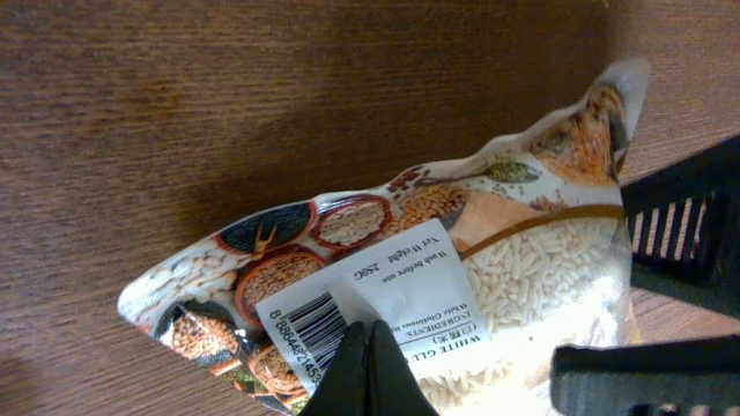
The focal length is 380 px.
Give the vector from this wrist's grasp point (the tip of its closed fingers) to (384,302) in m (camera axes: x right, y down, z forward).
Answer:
(0.004, -0.010, 0.001)

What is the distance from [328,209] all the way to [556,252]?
63 millimetres

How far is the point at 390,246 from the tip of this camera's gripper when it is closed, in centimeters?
2.5

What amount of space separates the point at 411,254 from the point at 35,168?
0.08m

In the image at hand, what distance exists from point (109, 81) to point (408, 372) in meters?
0.08

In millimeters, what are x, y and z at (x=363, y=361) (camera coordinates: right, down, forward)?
(-2, 32, 78)

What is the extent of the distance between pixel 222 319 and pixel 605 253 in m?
0.10

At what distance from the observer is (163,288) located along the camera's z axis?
0.286 ft

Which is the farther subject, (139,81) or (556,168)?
(556,168)

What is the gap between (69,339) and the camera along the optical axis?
8.6 centimetres

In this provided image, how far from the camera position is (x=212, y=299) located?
8.9 centimetres

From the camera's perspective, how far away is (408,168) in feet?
0.38

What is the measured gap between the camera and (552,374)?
91 mm

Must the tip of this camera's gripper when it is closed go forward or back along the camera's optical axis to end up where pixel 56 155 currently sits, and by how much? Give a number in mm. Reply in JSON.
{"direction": "back", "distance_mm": 20}

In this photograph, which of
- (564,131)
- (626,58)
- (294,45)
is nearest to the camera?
(294,45)

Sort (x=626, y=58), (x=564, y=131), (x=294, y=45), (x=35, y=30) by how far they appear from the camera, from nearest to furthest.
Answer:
(x=35, y=30)
(x=294, y=45)
(x=564, y=131)
(x=626, y=58)

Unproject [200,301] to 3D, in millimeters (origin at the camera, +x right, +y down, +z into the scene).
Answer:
(-40, 22, 89)

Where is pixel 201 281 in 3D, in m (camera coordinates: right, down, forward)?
(-0.040, 0.017, 0.089)

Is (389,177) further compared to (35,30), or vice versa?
(389,177)

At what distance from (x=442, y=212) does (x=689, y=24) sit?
0.15 metres

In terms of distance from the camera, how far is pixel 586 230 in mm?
104

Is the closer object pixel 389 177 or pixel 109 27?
pixel 109 27

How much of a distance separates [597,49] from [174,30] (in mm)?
140

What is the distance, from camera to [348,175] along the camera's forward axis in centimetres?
10.7

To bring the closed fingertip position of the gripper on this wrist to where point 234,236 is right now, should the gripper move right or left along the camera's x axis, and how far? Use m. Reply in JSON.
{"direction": "left", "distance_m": 0.032}

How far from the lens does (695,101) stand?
0.18 m

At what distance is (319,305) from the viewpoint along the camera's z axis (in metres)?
0.09
